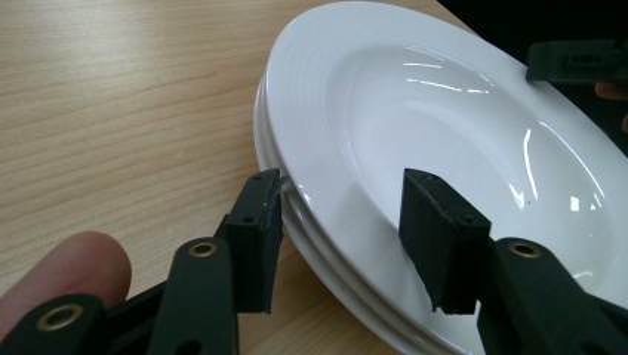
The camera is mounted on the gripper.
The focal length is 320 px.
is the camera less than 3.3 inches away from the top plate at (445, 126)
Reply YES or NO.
NO
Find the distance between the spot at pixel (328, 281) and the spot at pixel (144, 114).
~5.0 inches
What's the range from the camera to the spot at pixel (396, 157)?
I'd say 6.9 inches.
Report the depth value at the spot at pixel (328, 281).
Approximately 3.7 inches.
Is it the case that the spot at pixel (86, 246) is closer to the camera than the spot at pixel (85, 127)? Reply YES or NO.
YES
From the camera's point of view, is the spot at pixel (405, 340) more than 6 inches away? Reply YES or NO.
NO
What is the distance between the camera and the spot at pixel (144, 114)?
Roughly 6.3 inches.
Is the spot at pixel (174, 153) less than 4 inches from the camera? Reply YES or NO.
NO
